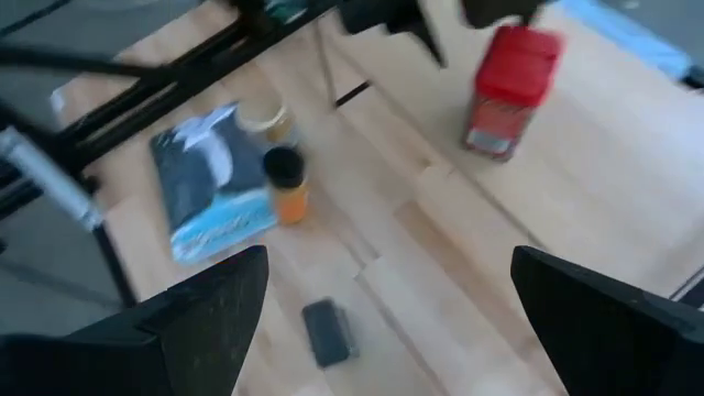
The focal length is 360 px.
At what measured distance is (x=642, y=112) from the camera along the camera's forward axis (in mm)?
459

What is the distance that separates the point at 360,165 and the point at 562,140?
10.45 inches

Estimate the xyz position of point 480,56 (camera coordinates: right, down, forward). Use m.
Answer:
(0.180, -0.214, 0.529)

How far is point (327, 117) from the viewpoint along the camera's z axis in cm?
52.1

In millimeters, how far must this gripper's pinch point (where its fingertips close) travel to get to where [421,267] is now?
321

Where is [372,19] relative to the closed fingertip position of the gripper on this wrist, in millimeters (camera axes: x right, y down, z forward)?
(-2, -137, 122)

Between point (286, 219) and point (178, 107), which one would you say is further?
point (178, 107)

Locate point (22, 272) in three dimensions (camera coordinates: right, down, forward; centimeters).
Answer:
(-106.8, 22.8, 111.6)

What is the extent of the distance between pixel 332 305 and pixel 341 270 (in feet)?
0.309

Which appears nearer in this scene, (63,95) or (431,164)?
(431,164)

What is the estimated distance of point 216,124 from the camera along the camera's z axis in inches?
21.00

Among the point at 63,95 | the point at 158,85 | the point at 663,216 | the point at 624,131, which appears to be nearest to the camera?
the point at 663,216

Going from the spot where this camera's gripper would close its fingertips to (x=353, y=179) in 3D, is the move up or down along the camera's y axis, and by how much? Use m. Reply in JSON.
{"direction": "up", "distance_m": 0.046}

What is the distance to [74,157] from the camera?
1.724 ft

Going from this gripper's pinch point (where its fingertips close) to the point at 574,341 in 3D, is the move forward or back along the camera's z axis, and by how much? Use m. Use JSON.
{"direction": "back", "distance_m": 0.029}

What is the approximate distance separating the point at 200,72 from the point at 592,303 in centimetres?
61.0

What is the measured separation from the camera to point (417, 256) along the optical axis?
0.424 metres

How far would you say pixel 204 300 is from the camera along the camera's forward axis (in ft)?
0.231

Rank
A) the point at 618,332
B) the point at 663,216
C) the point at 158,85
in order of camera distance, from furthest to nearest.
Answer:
the point at 158,85 > the point at 663,216 > the point at 618,332

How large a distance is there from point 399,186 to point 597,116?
0.279 metres

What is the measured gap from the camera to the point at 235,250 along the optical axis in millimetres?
456

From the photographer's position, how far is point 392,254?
429 millimetres

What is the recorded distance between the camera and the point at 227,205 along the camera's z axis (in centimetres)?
47.5

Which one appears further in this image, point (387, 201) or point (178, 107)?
point (178, 107)

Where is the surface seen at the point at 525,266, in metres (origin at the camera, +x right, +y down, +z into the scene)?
(0.046, 0.019, 0.099)

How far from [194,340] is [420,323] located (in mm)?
359
